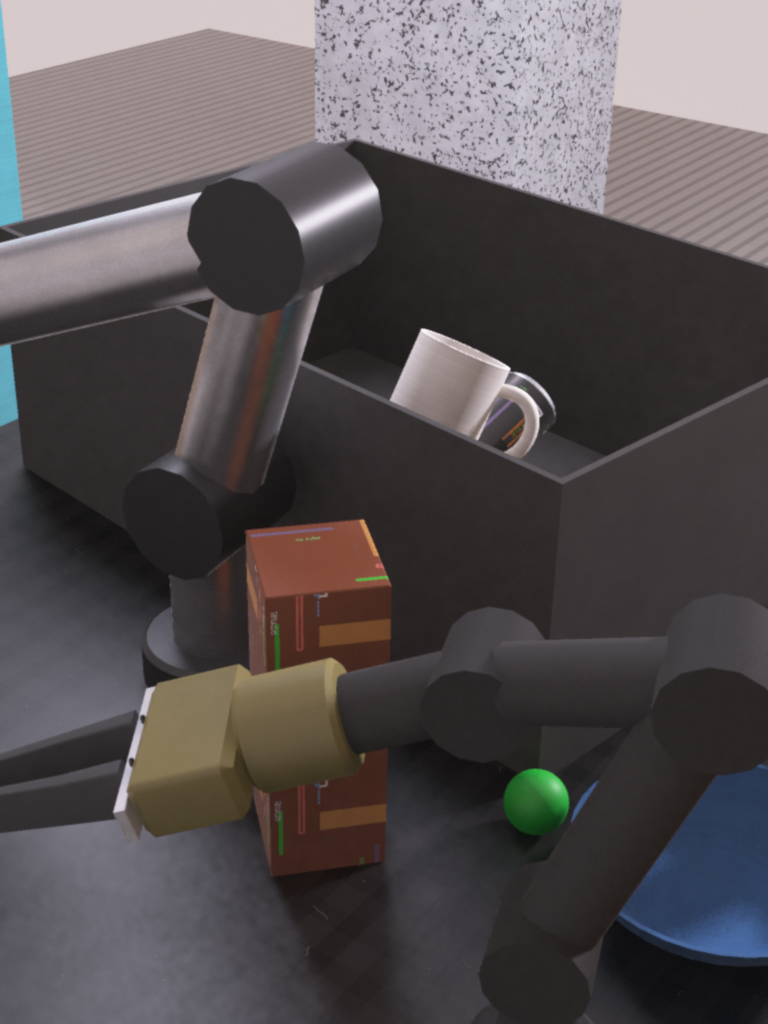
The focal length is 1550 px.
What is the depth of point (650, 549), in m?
0.989
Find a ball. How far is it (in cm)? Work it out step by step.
Pixel: (536, 802)
Endpoints: (536, 769), (536, 834)
Apparent size = 834 - 769 = 65 px
Real size ≈ 3.9 cm
Distance from the camera = focal length × real size / apparent size = 1550 × 3.9 / 65 = 93.0 cm
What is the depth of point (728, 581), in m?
1.083
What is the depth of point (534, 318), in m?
1.407
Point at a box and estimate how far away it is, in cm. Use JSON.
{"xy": [304, 622], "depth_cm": 83.5}
